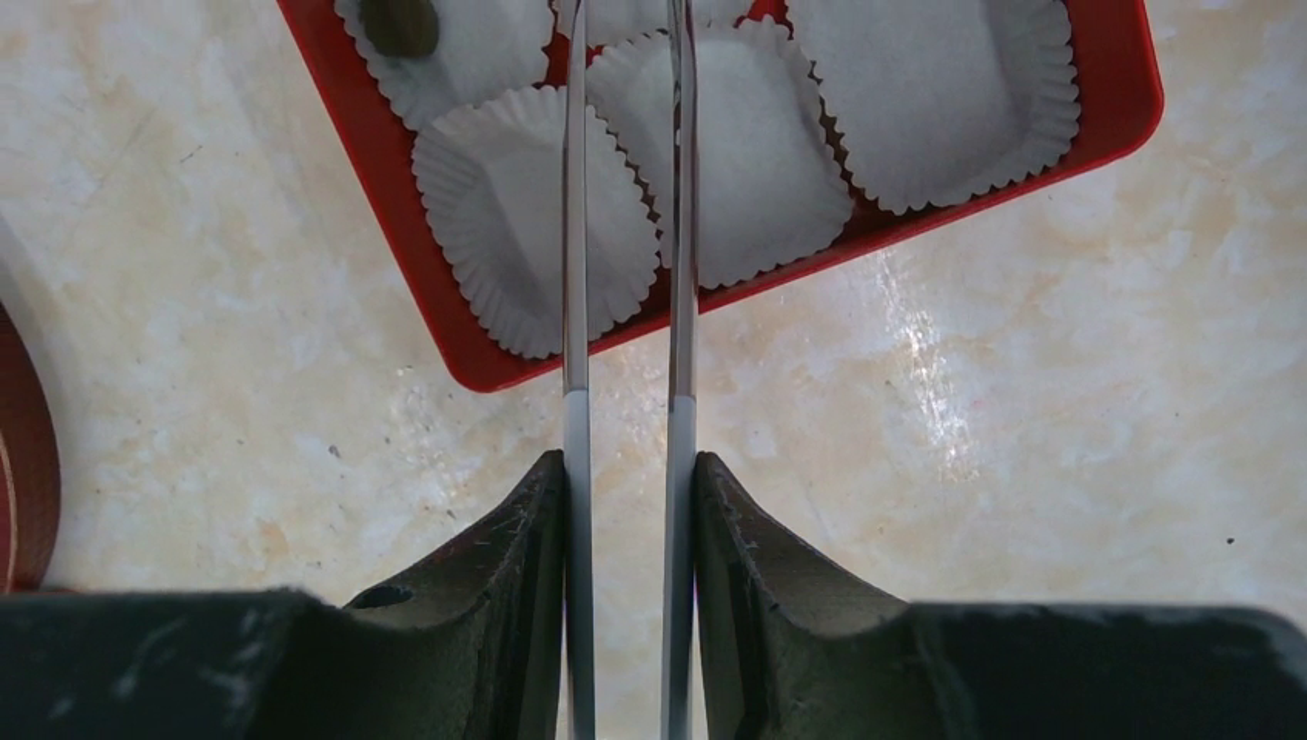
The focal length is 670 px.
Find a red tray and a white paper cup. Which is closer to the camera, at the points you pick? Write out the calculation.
Red tray: pixel (1132, 107), depth ≈ 16.5 cm
White paper cup: pixel (487, 60), depth ≈ 23.1 cm
Comparison: 16.5 < 23.1
Closer: red tray
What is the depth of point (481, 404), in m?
0.268
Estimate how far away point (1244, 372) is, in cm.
22.8
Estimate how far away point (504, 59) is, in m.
0.230
